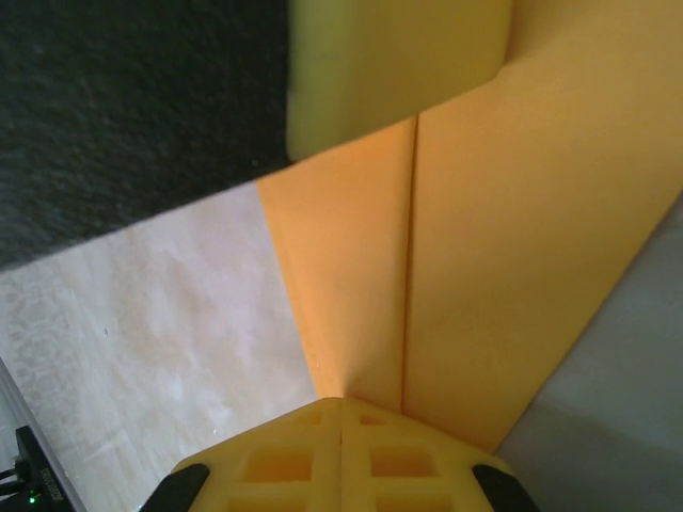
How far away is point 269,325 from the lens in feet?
0.35

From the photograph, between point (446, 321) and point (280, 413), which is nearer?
point (446, 321)

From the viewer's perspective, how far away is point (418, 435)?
72 mm

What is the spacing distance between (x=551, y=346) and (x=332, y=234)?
0.04 meters

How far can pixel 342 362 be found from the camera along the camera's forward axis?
9.0 cm

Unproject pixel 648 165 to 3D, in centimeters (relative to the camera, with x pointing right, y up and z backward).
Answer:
(3.7, 1.1, -5.0)

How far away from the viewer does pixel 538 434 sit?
0.212ft

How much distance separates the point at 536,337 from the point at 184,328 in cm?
11.4

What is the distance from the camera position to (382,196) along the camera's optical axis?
0.07 metres

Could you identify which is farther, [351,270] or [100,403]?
[100,403]

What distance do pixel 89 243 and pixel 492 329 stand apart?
188 mm

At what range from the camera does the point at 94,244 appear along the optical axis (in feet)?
0.61

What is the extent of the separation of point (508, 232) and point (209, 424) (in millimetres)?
120

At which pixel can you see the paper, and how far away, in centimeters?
(481, 245), 6.5 centimeters

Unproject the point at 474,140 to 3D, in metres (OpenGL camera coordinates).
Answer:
(0.020, 0.018, -0.063)

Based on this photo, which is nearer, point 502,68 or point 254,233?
point 502,68

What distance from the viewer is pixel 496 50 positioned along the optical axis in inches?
2.10

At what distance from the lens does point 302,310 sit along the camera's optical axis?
0.10 metres
